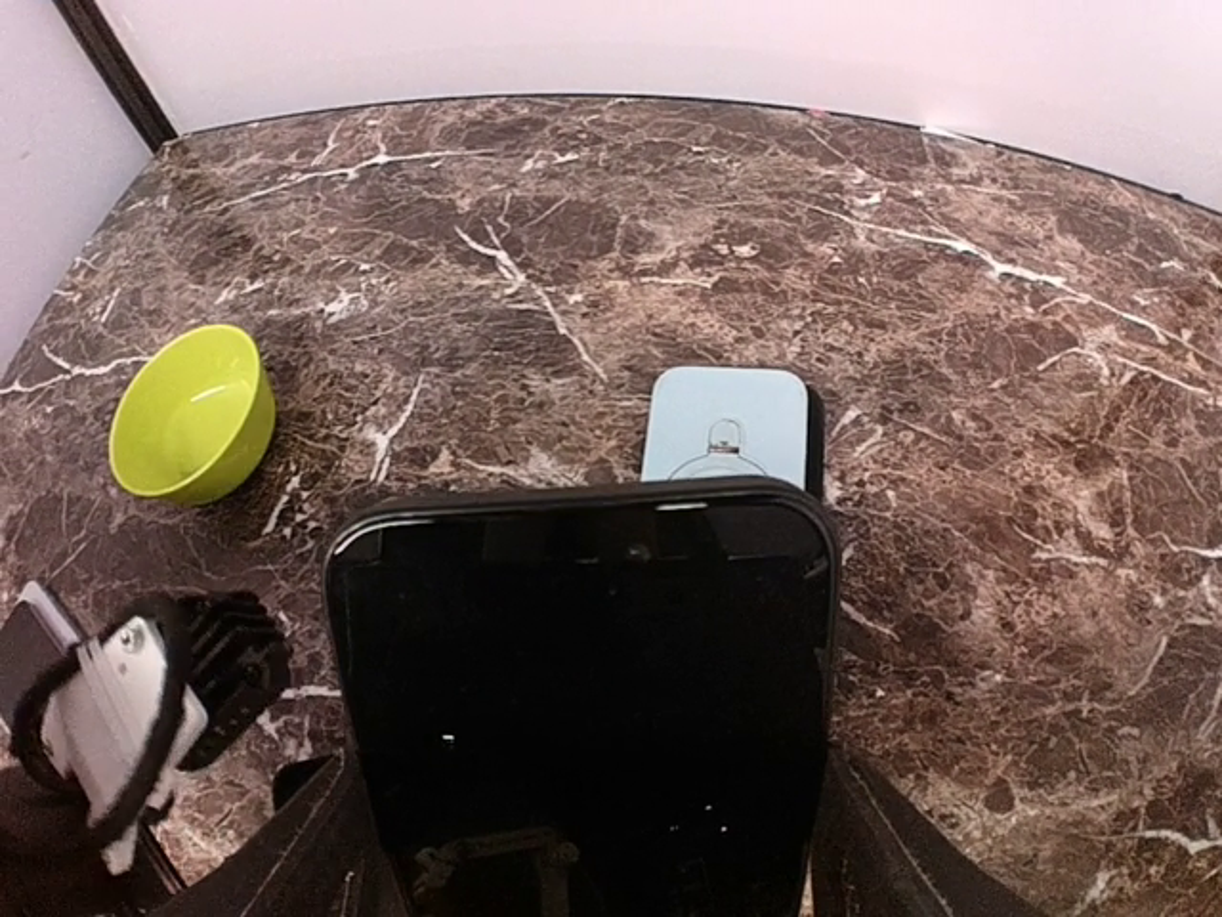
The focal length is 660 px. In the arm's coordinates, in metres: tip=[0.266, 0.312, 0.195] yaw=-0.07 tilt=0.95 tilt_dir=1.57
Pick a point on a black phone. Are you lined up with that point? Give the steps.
Black phone: at (587, 673)
Where the gripper would land if lowered straight down: (595, 792)
Error right in the image ≈ 0.001 m
Error up in the image ≈ 0.017 m
Image right, in the arm's axes = (cos(yaw), sin(yaw)) = (cos(-0.07), sin(-0.07)) = (0.998, -0.070)
Image up, in the arm's axes = (-sin(yaw), cos(yaw)) = (0.070, 0.998)
Move = error right · image right + error up · image up = 0.001 · (0.998, -0.070) + 0.017 · (0.070, 0.998) = (0.002, 0.017) m
Goal = tip + move = (0.266, 0.312) + (0.002, 0.017) = (0.268, 0.329) m
Length of the move = √(0.002² + 0.017²) = 0.017 m
Lined up (within 0.02 m)? 0.017 < 0.02, so yes
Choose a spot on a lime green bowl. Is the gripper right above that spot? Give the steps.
Lime green bowl: at (193, 425)
Where the gripper would land if lowered straight down: (595, 792)
Error right in the image ≈ -0.271 m
Error up in the image ≈ 0.195 m
Image right, in the arm's axes = (cos(yaw), sin(yaw)) = (cos(-0.07), sin(-0.07)) = (0.998, -0.070)
Image up, in the arm's axes = (-sin(yaw), cos(yaw)) = (0.070, 0.998)
Move = error right · image right + error up · image up = -0.271 · (0.998, -0.070) + 0.195 · (0.070, 0.998) = (-0.257, 0.214) m
Goal = tip + move = (0.266, 0.312) + (-0.257, 0.214) = (0.009, 0.526) m
Length of the move = √((-0.257)² + 0.214²) = 0.334 m
Lined up (within 0.02 m)? 0.334 ≥ 0.02, so no
